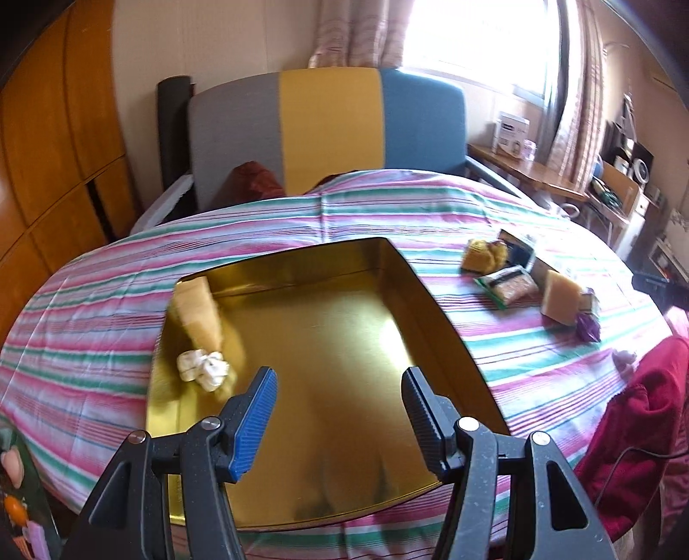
What is the range offset of the surface at (306, 223) behind the surface at (361, 263)? Roughly is fine.
~116mm
Say whether the surface at (312, 328) sits closer to the lens than the surface at (327, 444) does.
No
Are the camera and the surface at (172, 419) more than 300mm apart?
No
Estimate the distance from the camera to the surface at (493, 299). Roughly is fine.
~322mm
Where along the depth axis is the surface at (343, 445), counting from the camera? Roughly is fine.
~206mm
If you measured straight from the surface at (343, 445) to the surface at (312, 328) with a ruler, what would you get? Roughly is fine.
~135mm
How far is it from the surface at (493, 299) over to the surface at (361, 263)? Roughly is fine.
~192mm
